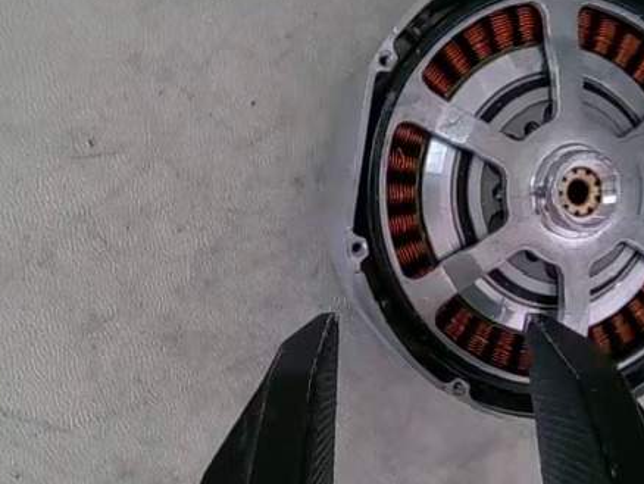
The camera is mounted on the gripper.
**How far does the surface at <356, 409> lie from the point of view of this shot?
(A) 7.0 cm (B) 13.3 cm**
(B)

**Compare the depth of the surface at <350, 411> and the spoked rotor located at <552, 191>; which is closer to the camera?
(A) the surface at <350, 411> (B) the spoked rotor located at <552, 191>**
(B)

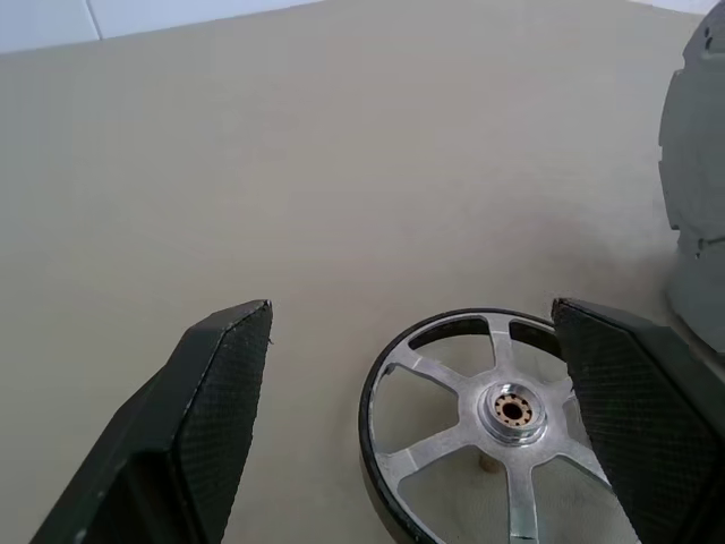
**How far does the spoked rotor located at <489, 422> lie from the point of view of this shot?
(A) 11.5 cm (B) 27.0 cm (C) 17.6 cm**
(A)

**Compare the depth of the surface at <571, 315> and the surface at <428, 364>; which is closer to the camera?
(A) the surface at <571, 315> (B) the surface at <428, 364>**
(A)

